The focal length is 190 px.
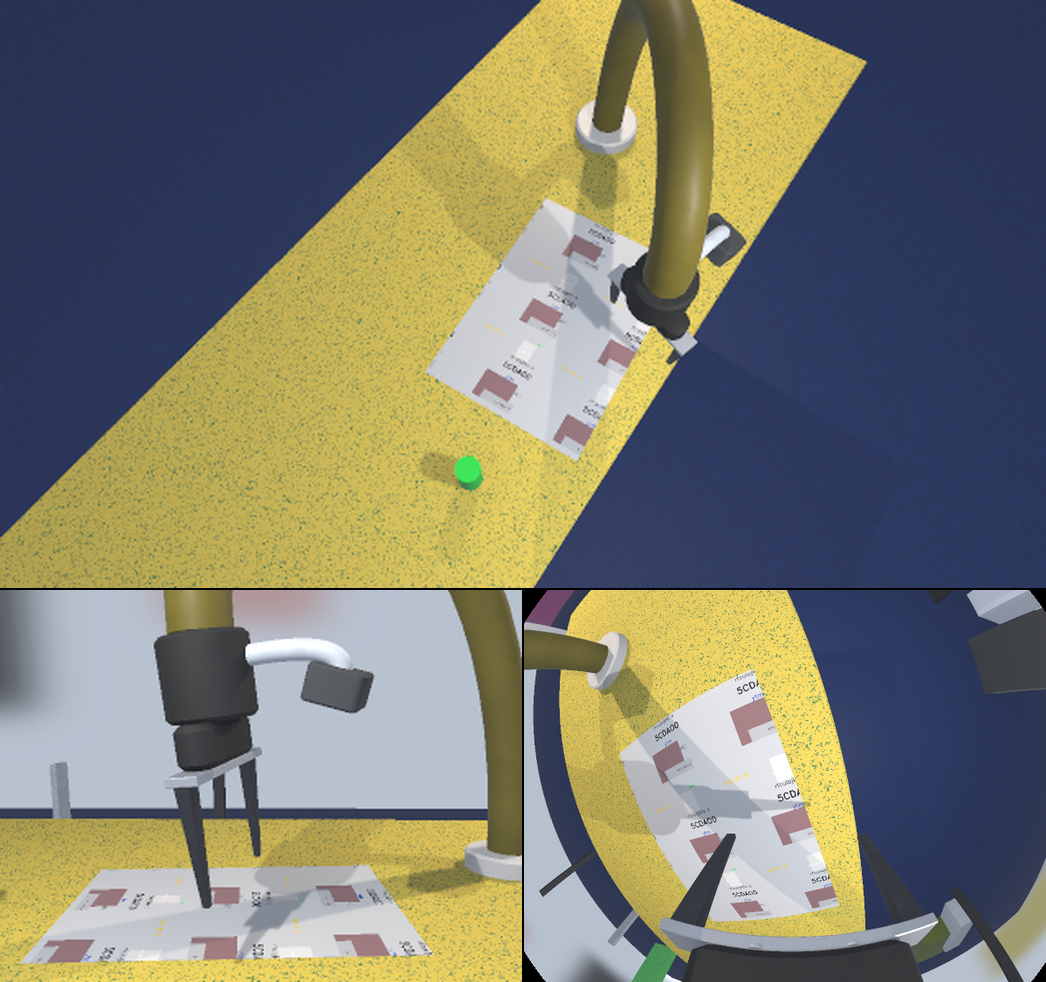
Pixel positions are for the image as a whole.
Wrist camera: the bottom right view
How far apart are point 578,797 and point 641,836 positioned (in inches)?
8.47

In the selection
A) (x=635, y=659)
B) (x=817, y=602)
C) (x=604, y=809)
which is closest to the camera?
(x=635, y=659)

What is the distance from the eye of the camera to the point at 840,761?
17.4cm

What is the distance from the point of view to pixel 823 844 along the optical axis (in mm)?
197

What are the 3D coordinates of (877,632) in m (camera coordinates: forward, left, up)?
(0.771, -0.526, 0.882)

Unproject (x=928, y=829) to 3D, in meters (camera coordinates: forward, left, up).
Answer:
(1.036, -0.961, -0.294)

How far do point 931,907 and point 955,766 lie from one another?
1373mm

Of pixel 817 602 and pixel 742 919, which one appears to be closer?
pixel 742 919

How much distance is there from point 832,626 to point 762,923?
1.263 metres

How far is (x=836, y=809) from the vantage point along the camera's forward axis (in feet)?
0.610

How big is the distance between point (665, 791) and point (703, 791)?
56mm

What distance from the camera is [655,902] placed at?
0.875 feet

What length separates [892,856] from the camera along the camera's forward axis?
1.107m

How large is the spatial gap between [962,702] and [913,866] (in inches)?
47.10

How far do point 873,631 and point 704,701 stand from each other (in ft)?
3.793

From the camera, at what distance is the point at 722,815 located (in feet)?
0.653

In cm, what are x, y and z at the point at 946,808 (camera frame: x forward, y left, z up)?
(98.7, -108.9, -15.2)

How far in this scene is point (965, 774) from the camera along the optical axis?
2.994 ft

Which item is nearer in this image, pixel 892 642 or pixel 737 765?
pixel 737 765

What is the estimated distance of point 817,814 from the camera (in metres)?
0.189

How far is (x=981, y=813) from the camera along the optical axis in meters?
0.960

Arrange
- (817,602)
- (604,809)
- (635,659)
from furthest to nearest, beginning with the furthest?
(817,602) → (604,809) → (635,659)

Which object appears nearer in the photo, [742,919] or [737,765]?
[737,765]
